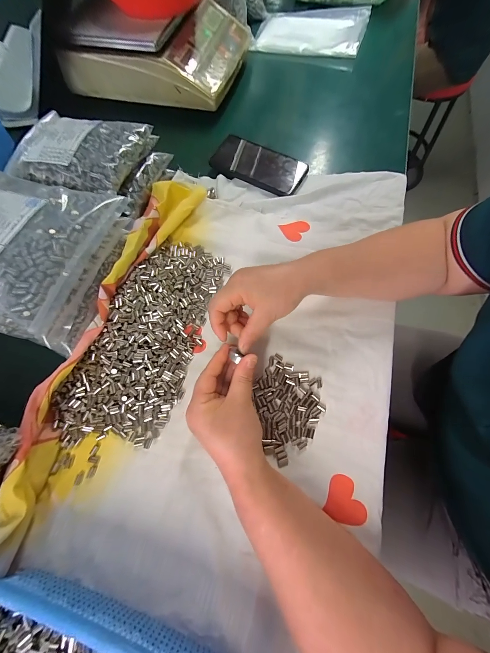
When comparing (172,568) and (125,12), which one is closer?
(172,568)

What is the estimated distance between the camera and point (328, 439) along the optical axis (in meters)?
0.278

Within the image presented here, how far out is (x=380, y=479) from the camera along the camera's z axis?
0.861 feet

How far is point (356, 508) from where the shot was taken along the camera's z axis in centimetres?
25.3

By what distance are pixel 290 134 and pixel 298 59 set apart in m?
0.275

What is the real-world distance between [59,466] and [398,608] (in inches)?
13.39

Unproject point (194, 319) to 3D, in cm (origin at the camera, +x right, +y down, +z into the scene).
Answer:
(-6.7, -0.9, 34.8)

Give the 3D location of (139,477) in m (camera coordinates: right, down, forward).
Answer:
(-0.113, 0.163, 0.282)

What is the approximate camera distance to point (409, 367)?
0.478 meters

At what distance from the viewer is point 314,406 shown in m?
0.291

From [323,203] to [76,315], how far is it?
1.293 ft

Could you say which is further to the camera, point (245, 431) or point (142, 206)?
point (142, 206)

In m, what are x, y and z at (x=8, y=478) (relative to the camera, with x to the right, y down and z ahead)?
(-0.220, 0.143, 0.250)

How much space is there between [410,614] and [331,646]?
0.212 ft

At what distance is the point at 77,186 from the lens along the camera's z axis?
0.341 metres

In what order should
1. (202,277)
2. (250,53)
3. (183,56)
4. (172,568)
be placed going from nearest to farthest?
1. (172,568)
2. (202,277)
3. (183,56)
4. (250,53)

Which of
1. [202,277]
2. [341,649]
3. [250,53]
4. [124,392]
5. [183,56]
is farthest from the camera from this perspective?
[250,53]

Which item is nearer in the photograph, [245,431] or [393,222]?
[245,431]

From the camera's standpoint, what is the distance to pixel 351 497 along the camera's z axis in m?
0.258

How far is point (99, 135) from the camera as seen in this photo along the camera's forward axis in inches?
13.96

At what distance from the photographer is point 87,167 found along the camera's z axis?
337 millimetres

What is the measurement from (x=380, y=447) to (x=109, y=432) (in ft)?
0.998

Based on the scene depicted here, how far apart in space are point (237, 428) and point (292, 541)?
9.3 cm
